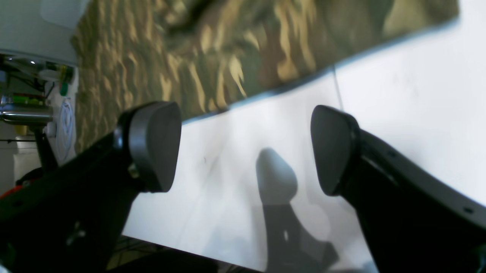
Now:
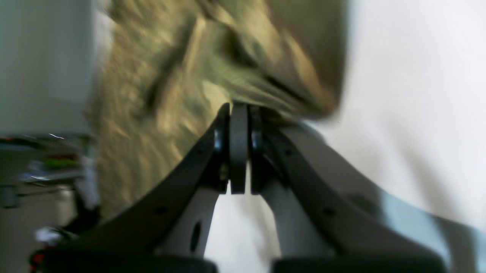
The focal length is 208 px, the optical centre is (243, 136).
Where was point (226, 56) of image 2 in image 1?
out of view
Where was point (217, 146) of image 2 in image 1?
on the gripper
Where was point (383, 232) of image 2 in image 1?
on the gripper
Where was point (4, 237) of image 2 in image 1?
out of view
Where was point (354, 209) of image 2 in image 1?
on the gripper
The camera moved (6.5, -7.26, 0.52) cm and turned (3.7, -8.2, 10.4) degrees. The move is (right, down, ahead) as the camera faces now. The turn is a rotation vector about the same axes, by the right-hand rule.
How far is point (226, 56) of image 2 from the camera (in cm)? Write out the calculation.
In image 1: out of view, so can't triangulate
Depth ≈ 13.1 cm
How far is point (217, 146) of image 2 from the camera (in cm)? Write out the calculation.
In image 1: it moves with the camera, so can't triangulate
Depth ≈ 8.7 cm
